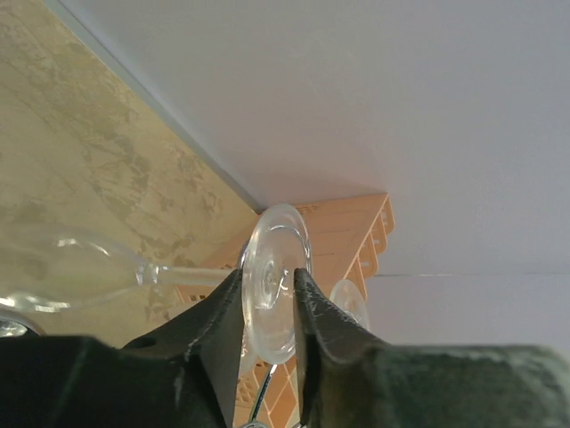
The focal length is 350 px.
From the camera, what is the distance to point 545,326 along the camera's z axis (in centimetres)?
77.8

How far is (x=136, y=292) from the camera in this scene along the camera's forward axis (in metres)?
0.477

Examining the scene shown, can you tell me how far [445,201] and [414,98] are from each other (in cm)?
25.9

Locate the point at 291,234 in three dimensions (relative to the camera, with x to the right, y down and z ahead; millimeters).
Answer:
(1, 8, 174)

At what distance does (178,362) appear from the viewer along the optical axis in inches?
2.15

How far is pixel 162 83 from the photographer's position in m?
0.534

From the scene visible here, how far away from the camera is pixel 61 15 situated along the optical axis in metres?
0.425

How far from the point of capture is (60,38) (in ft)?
1.374

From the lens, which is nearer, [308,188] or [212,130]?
[212,130]

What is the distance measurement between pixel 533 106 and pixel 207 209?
0.517m

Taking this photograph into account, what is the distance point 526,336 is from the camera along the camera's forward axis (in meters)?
0.786

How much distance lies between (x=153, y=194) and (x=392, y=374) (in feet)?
1.753

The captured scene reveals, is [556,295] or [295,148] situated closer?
[295,148]

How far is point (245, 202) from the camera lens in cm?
72.5

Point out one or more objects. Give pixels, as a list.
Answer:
- clear wine glass [165,274]

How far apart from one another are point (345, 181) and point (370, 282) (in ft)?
1.532

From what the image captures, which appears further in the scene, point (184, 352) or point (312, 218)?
point (312, 218)

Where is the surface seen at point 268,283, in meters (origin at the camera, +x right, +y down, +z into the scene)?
(-0.009, 0.029, 0.152)
